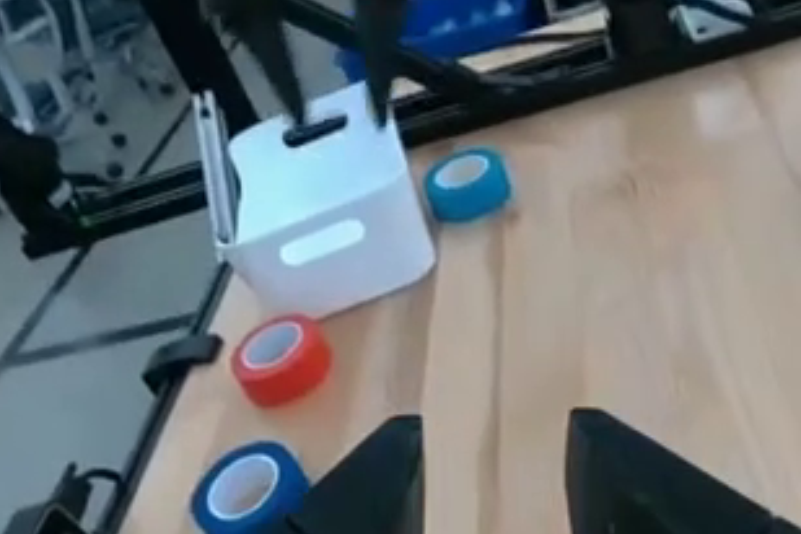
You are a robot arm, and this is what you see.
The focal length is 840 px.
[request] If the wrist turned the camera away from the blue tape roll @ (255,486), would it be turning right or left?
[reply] right
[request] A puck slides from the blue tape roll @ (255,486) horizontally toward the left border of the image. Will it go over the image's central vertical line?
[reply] no
